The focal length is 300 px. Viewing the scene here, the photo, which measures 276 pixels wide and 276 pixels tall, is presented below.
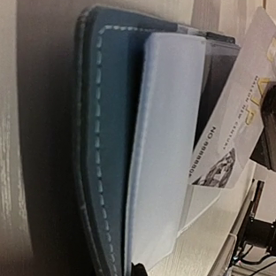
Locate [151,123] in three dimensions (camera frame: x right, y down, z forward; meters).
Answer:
(0.003, -0.004, 0.074)

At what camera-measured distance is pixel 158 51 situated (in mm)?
68

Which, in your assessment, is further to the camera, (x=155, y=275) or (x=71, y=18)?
(x=155, y=275)

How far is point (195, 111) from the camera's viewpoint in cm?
10.6

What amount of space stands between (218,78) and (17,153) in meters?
0.11

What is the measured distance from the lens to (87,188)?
0.06 m

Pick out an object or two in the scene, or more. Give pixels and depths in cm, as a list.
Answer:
- light blue pages (165, 146): 8.7 cm
- pale printed credit card (239, 115): 13.6 cm

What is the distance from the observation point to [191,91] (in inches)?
3.79

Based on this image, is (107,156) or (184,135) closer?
(107,156)

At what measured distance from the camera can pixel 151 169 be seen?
0.08 m

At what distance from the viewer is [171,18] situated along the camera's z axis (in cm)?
10.4

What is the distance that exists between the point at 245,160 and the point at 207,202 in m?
0.03

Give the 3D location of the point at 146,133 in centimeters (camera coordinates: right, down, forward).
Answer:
(0.2, -0.1, 7.3)

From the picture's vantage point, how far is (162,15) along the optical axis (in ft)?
0.32

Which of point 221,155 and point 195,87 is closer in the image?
point 195,87

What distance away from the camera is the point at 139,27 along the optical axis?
64 mm

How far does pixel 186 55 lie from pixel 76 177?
0.05 meters
